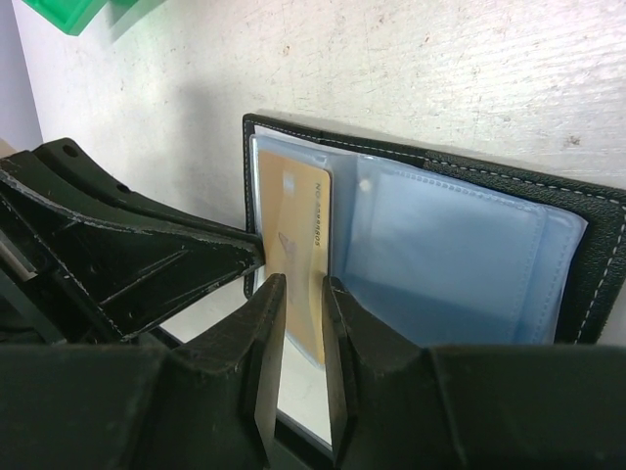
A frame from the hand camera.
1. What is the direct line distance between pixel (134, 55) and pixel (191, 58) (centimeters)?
8.9
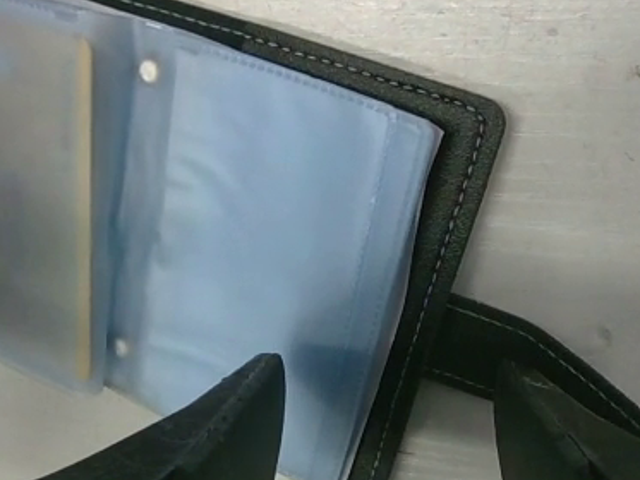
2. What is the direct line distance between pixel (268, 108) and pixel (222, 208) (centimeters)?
2.5
